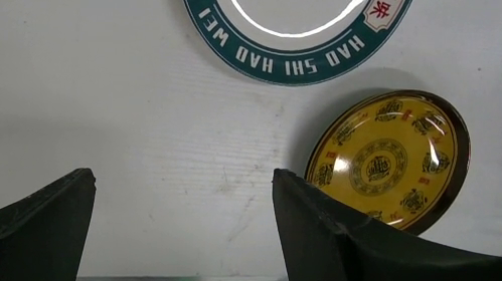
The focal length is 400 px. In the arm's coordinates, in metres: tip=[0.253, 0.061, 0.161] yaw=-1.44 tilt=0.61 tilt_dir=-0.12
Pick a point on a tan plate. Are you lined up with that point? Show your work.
Tan plate: at (392, 158)
Spot straight below the gripper: (152, 96)
Gap right in the image ≈ 0.206 m
Gap up in the image ≈ -0.062 m
Image right, in the arm's axes = (cos(yaw), sin(yaw)) = (cos(-1.44), sin(-1.44)) = (0.130, -0.991)
Image up, in the arm's axes = (-sin(yaw), cos(yaw)) = (0.991, 0.130)
Move = gap right × image right + gap up × image up = 0.206 × (0.130, -0.991) + (-0.062) × (0.991, 0.130) = (-0.035, -0.212) m
New position = tip + move = (0.253, 0.061) + (-0.035, -0.212) = (0.218, -0.151) m
Distance to move = √((-0.035)² + (-0.212)²) = 0.215 m
Lined up (within 0.02 m)? 0.215 ≥ 0.02, so no
